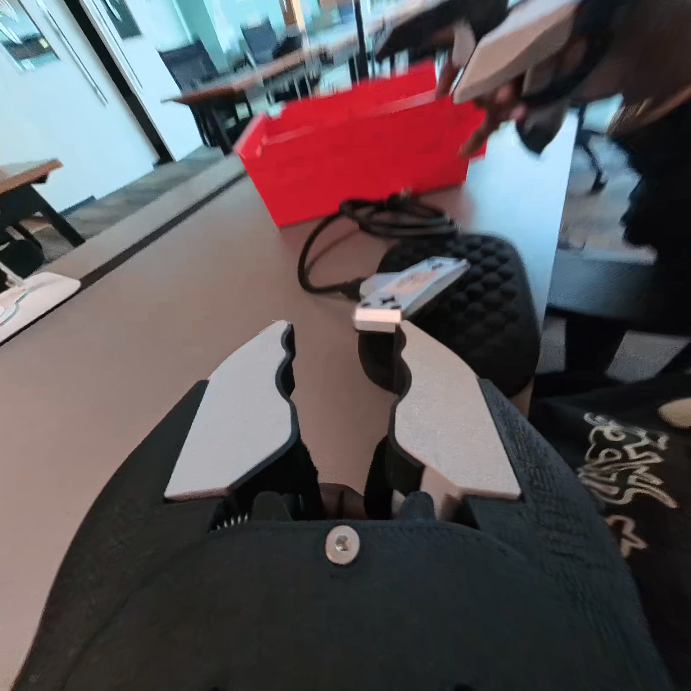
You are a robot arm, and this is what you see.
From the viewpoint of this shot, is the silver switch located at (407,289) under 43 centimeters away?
yes
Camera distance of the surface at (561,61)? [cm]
15.9 centimeters
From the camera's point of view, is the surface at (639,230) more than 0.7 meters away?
no
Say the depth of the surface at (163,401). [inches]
9.7 inches
